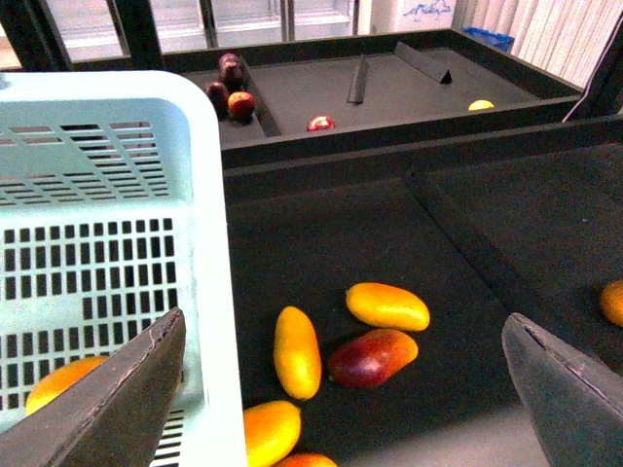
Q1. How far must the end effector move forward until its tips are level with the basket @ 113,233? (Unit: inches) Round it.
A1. 11

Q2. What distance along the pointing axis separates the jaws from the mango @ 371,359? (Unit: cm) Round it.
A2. 27

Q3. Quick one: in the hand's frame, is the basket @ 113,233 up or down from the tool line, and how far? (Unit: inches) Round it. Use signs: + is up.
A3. -5

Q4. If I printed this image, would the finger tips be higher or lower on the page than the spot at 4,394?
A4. Higher

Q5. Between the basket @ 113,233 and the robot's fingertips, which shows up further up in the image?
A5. The basket @ 113,233

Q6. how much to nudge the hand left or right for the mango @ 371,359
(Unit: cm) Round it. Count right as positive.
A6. +7

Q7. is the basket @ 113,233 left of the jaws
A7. Yes

